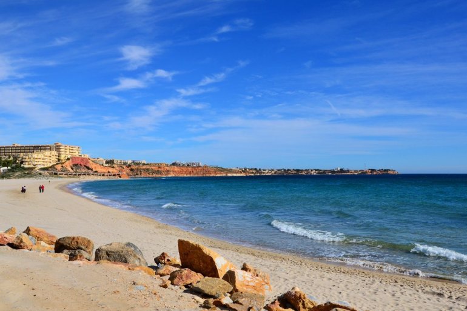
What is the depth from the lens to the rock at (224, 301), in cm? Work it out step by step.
Opposite edges: (214, 302), (232, 300)
Real span parallel to the image plane: about 35.0 cm
Span in pixels = sqrt((232 - 214)^2 + (302 - 300)^2) = 18 px
Focal length: about 360 px
Distance from the camera = focal length * real span / span in pixels = 360 * 35.0 / 18 = 700.0 cm
